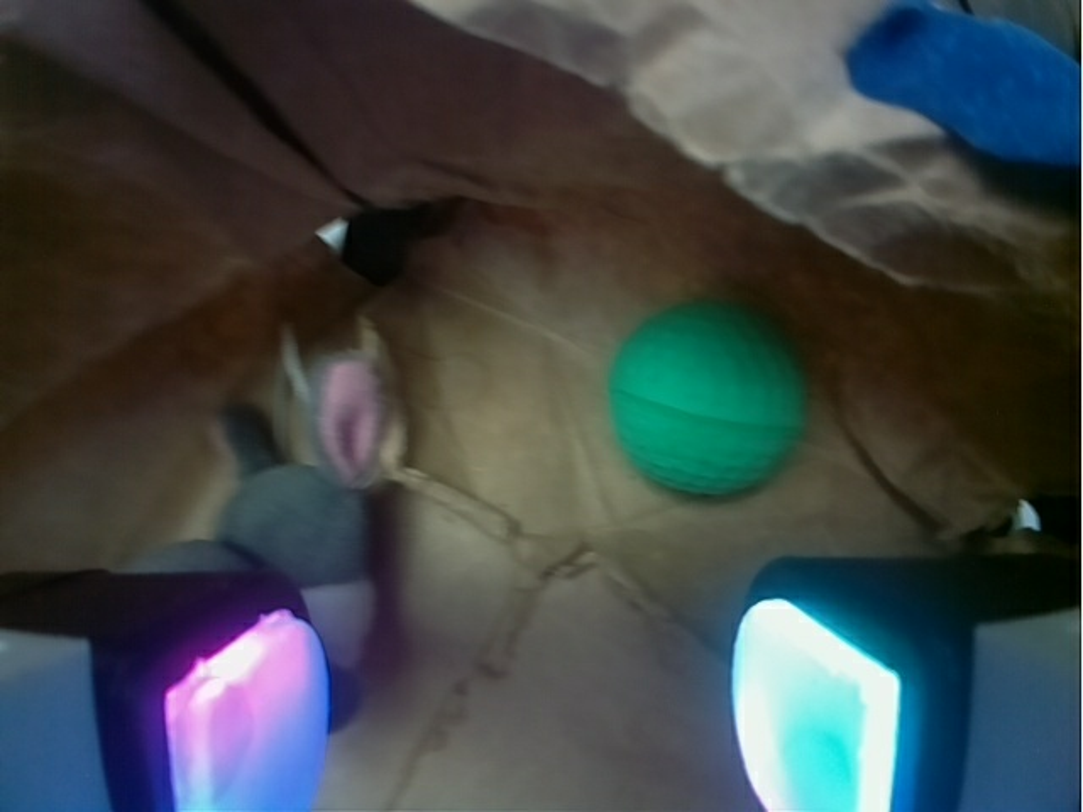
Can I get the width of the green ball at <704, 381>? It measures about 0.038 meters.
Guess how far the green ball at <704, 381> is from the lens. 0.108 meters from the camera.
